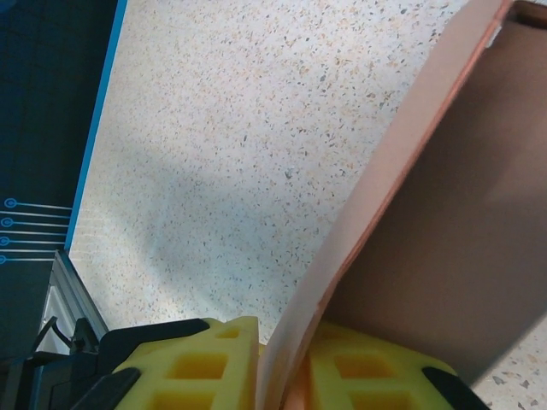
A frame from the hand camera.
<question>What's nearer the camera in this picture, point (178, 301) or point (99, 179)? Answer in a sentence.</question>
<answer>Comparing point (178, 301) and point (99, 179), the smaller distance from the camera belongs to point (178, 301).</answer>
<question>Point (367, 33) nearer to the lens than point (202, 59)? (yes/no)</question>
<answer>Yes.</answer>
<question>Is point (31, 197) located more distant from the camera compared to point (203, 108)? (yes/no)</question>
<answer>Yes.</answer>
<question>What is the distance between point (202, 59) and point (31, 197), measured point to point, in meters? Round it. Answer in a sentence.</question>
<answer>The actual distance between point (202, 59) and point (31, 197) is close to 0.47 m.</answer>
<question>Depth estimate for point (188, 219), please. (in meters) Round it. Answer in a sentence.</question>
<answer>From the viewpoint of this photo, point (188, 219) is 0.34 m away.</answer>
